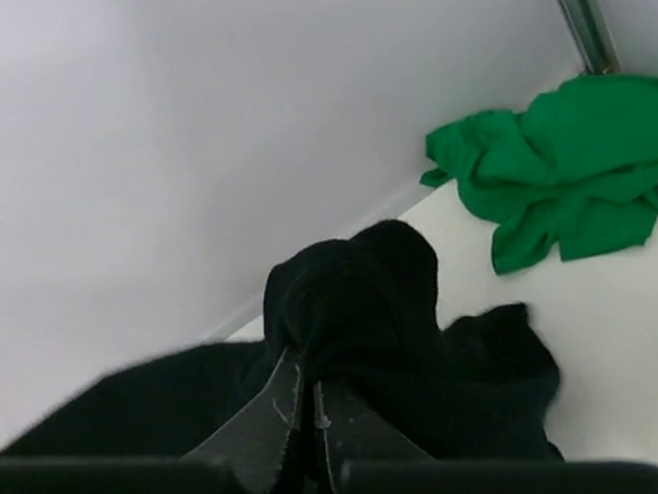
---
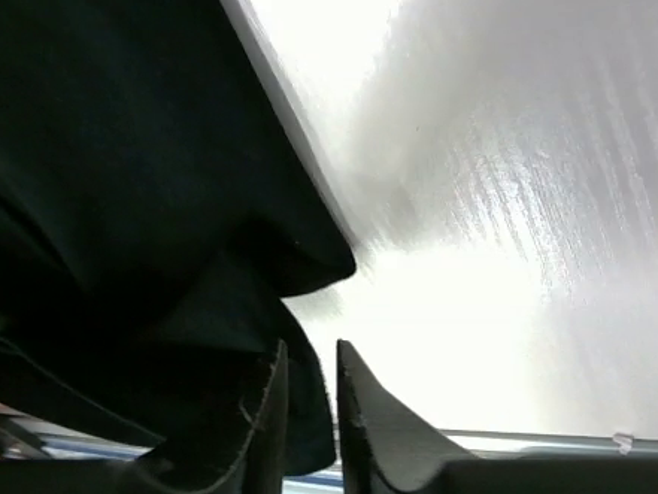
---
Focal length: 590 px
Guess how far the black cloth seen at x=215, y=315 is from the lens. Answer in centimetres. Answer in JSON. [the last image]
{"estimate_cm": 19.1}

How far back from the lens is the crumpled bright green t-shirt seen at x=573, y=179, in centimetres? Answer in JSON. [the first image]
{"estimate_cm": 59.6}

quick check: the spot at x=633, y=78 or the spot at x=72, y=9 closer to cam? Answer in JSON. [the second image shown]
{"estimate": "spot at x=633, y=78"}

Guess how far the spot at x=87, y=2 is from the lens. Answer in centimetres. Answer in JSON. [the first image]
{"estimate_cm": 50.5}

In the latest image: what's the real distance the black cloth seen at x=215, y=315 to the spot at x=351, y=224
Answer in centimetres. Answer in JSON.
{"estimate_cm": 6.1}

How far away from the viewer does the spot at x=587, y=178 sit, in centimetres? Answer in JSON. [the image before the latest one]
{"estimate_cm": 59.5}

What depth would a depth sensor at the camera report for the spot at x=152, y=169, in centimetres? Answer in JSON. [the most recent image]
{"estimate_cm": 16.0}

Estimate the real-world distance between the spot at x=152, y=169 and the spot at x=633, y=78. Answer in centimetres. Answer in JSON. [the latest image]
{"estimate_cm": 11.7}

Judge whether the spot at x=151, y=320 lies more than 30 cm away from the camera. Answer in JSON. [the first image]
{"estimate": true}

